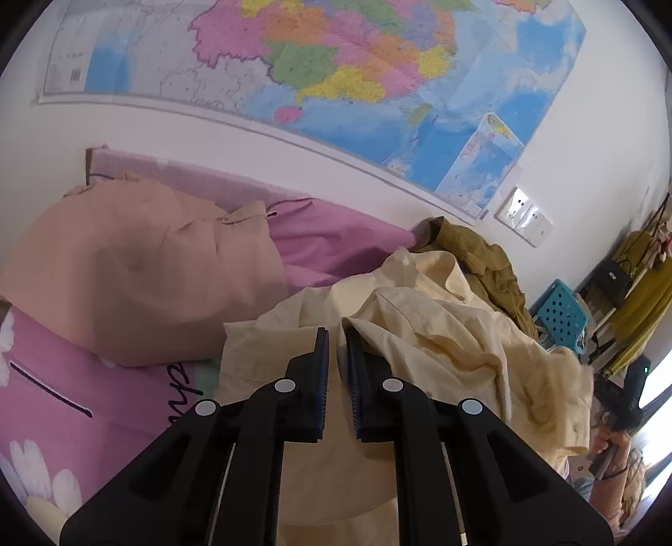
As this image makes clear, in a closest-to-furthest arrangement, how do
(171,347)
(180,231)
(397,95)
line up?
1. (171,347)
2. (180,231)
3. (397,95)

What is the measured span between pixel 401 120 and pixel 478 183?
0.199 m

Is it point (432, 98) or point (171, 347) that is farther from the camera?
point (432, 98)

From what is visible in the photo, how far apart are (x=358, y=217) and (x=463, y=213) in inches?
8.45

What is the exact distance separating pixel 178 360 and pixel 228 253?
0.117 metres

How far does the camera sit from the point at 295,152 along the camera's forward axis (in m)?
0.341

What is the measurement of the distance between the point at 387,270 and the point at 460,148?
9.62 inches

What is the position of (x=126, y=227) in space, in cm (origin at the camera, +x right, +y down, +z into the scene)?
(-21.3, -4.5, 19.6)

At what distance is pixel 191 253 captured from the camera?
0.215 metres

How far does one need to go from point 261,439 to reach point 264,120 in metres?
0.358

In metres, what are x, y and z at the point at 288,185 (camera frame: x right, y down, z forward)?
(-0.073, -0.130, 0.374)

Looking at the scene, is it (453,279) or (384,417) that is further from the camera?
(453,279)

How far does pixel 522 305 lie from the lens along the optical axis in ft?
1.526

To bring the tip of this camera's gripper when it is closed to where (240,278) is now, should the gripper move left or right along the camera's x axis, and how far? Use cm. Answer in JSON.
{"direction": "left", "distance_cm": 9.4}

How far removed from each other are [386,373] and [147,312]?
19.4 cm

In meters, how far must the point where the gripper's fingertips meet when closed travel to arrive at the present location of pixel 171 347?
0.149

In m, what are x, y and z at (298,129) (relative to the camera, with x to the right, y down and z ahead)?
(-0.053, -0.195, 0.318)

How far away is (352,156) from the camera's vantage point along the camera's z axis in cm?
35.6

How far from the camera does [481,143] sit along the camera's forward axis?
0.356m

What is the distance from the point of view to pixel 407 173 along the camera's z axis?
387mm

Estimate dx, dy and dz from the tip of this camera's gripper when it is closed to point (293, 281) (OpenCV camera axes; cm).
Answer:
(-5.3, -2.2, 19.1)

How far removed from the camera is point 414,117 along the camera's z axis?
32.1cm

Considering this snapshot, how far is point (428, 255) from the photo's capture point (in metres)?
0.400

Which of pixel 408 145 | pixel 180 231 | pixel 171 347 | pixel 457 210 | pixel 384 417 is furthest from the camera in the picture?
pixel 457 210

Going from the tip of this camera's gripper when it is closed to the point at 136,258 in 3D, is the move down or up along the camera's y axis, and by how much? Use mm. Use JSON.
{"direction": "up", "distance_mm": 46}

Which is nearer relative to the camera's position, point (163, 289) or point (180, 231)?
point (163, 289)

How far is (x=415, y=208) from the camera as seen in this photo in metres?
0.437
